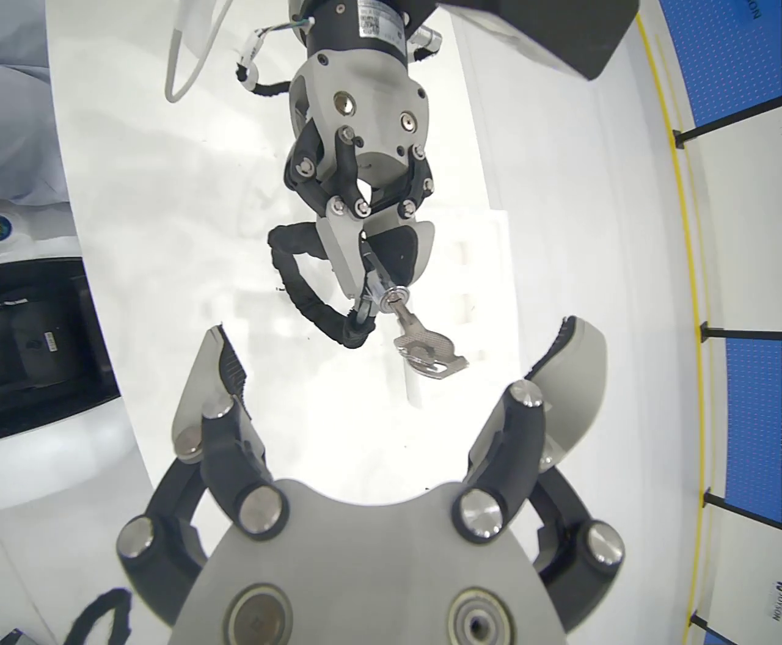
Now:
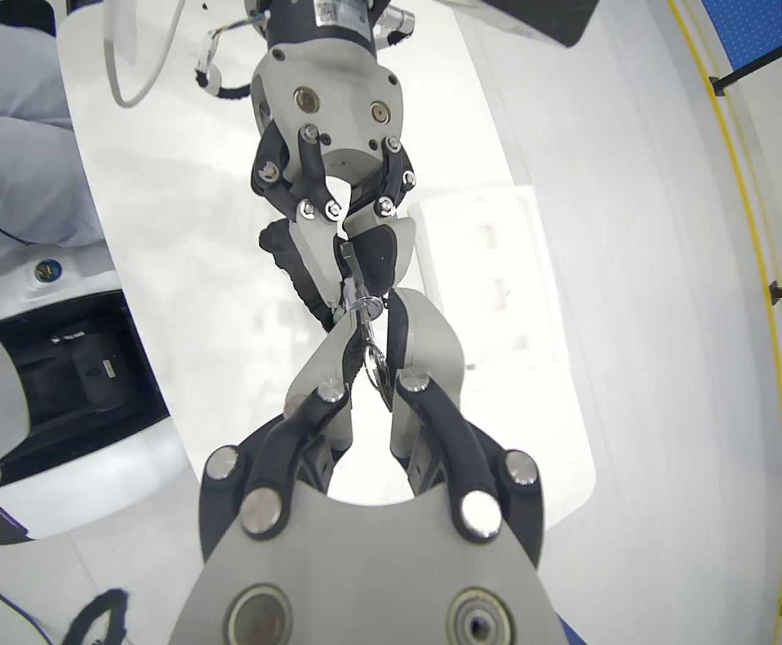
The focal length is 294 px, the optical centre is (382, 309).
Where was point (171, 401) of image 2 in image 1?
[123, 382]
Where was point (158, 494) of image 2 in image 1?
[90, 480]
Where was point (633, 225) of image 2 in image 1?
[588, 258]
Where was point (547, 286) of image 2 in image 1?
[509, 305]
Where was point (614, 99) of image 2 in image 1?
[586, 140]
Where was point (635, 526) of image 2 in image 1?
hidden
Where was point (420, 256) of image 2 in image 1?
hidden
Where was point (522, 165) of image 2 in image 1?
[497, 189]
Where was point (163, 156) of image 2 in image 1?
[147, 126]
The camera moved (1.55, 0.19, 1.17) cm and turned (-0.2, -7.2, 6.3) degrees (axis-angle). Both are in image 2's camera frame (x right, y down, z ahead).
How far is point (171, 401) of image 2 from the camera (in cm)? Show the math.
Match in image 1: (123, 382)
Lens distortion: too large to triangulate
Estimated depth ≈ 35.7 cm
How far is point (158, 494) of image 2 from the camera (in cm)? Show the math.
Match in image 1: (90, 480)
Lens distortion: too large to triangulate
Estimated depth ≈ 86.9 cm
